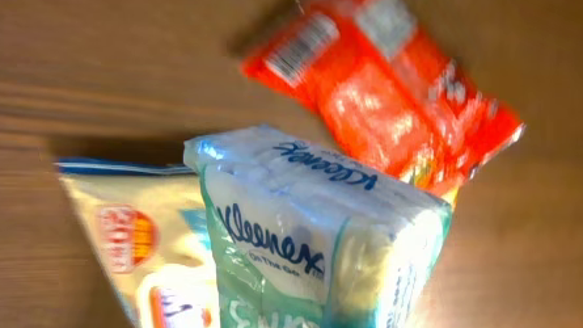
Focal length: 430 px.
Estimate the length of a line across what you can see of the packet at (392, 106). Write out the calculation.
Real size ≈ 15.7 cm
Opposite edges: (300, 7), (462, 182)
Size in the image = √((462 − 300)² + (182 − 7)²) = 238 px
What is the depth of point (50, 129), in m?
0.242
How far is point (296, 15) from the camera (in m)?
0.265
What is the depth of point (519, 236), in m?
0.406
